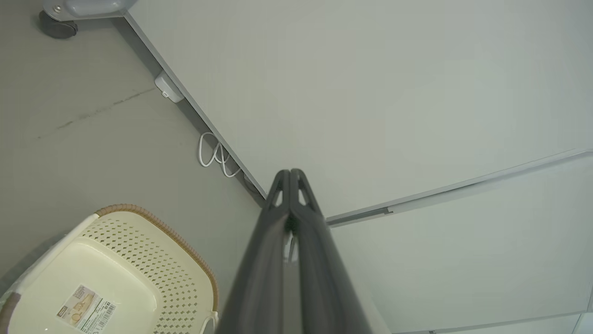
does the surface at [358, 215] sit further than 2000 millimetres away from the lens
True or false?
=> False
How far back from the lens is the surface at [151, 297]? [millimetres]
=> 470 millimetres
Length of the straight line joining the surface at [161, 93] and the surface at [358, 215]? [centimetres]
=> 85.0 centimetres
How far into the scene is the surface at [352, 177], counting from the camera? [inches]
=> 32.6 inches
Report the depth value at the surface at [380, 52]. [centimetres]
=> 58.9 centimetres
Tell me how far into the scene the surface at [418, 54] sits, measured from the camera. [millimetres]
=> 582 millimetres
